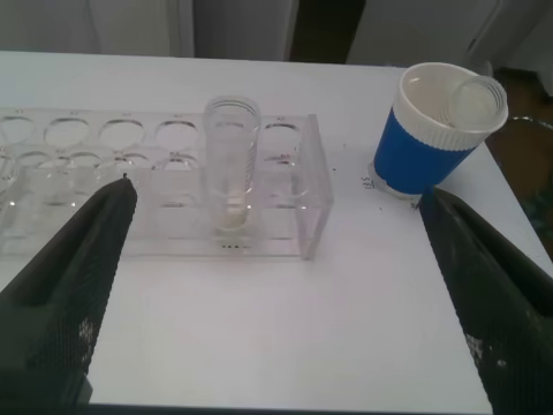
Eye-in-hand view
**Please tell me the depth of pixel (393, 379) as seen from the camera. [centimetres] Return JSON.**
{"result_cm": 24.5}

**What's the distance from my viewpoint to pixel (142, 346) (centimetres)? Return JSON.**
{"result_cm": 23.1}

**depth of pixel (121, 383)
[centimetres] Return JSON.**
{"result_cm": 21.7}

**Quick check: how far is pixel (363, 360) from pixel (206, 244) (centimetres)? Return JSON.**
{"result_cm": 13.4}

**Please estimate how far pixel (129, 376) lies from pixel (393, 379). [centimetres] Return JSON.**
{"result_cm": 16.7}

**Compute the norm of the vector from pixel (491, 99) to pixel (142, 346). [centimetres] Return JSON.**
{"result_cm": 29.4}

